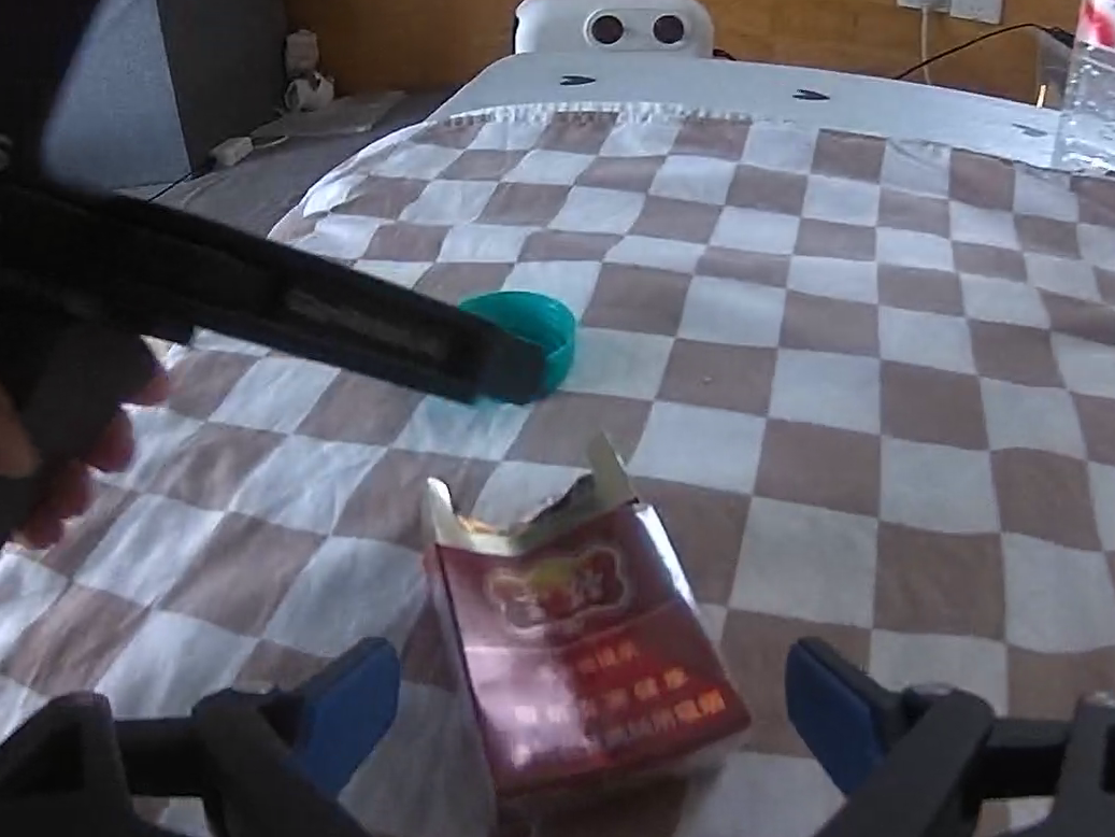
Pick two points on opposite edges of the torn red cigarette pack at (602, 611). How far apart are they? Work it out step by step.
True span ~ 5.4 cm
Opposite edges: (457, 660), (688, 583)
Apparent span = sqrt((688 - 457)**2 + (660 - 583)**2) = 243 px
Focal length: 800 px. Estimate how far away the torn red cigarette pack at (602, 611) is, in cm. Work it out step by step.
Depth = focal length * true span / apparent span = 800 * 5.4 / 243 = 17.8 cm
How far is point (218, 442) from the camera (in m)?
0.25
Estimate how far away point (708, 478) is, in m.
0.23
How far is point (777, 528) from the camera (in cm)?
21.9
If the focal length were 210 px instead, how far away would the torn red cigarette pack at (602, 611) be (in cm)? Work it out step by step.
Depth = focal length * true span / apparent span = 210 * 5.4 / 243 = 4.7 cm
